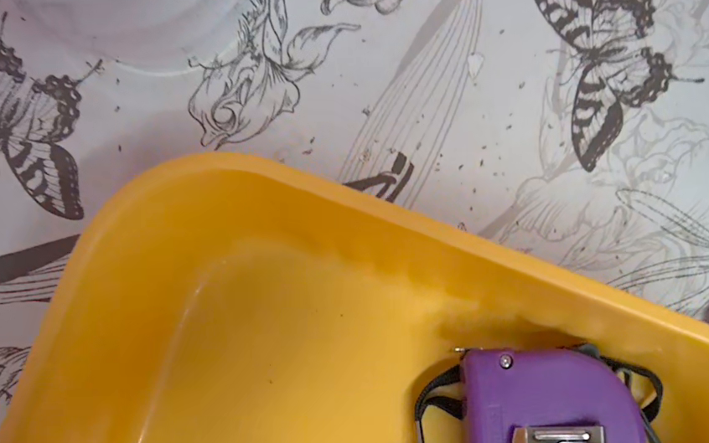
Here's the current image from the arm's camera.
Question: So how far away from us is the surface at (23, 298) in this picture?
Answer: Around 252 mm.

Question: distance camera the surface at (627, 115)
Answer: It's about 243 mm away.

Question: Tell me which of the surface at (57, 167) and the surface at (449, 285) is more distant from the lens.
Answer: Looks like the surface at (57, 167).

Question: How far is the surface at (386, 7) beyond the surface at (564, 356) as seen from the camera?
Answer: Depth difference is 74 mm.

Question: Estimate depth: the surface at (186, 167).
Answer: I'd estimate 190 mm.

